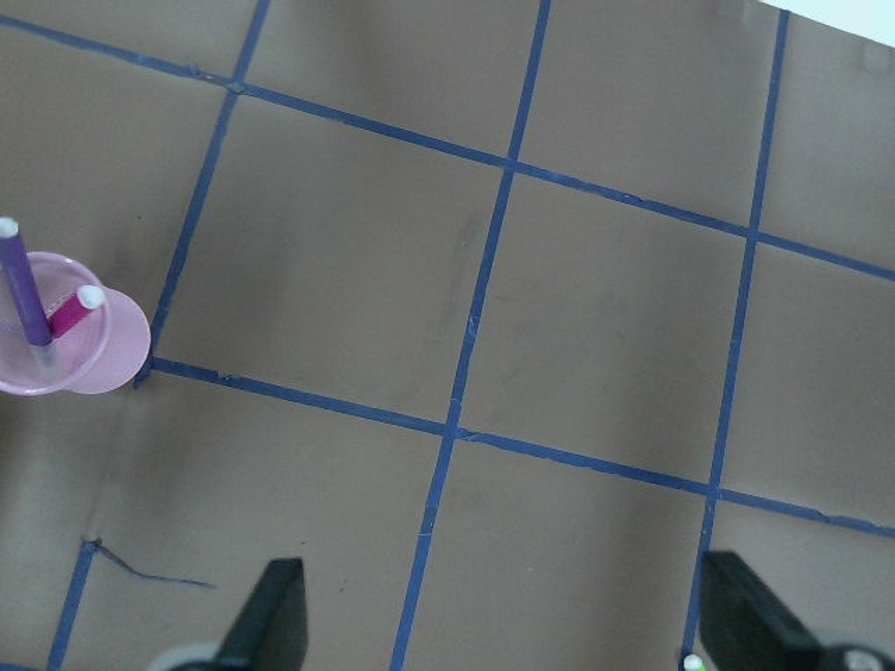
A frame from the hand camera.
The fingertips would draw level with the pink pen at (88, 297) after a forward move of 26 cm.
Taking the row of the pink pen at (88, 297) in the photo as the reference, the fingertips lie below it.
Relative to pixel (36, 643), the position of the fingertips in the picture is higher.
